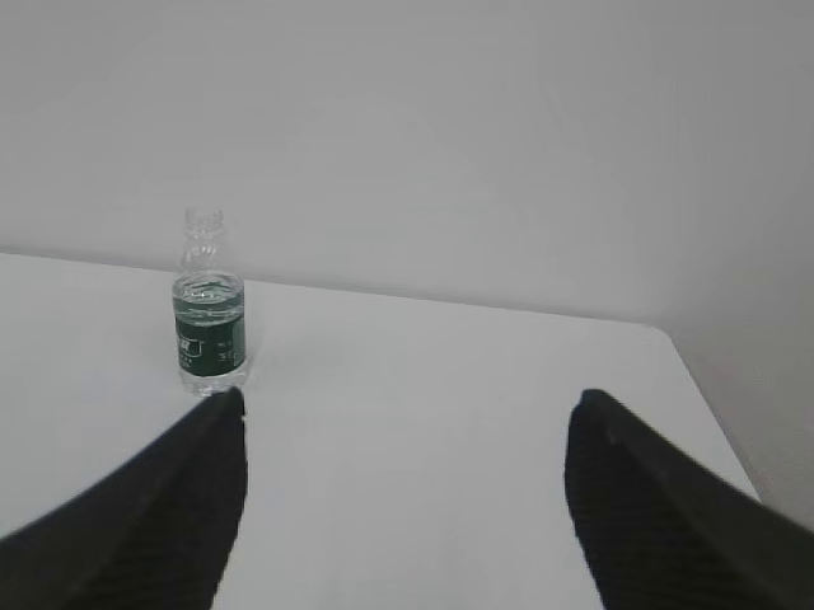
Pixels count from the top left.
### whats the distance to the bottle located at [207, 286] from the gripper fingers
44.2 centimeters

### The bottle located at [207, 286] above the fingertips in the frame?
yes

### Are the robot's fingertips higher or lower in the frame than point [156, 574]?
higher

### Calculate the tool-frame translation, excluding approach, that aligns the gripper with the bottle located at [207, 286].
15.9 centimeters left, 14.9 centimeters down

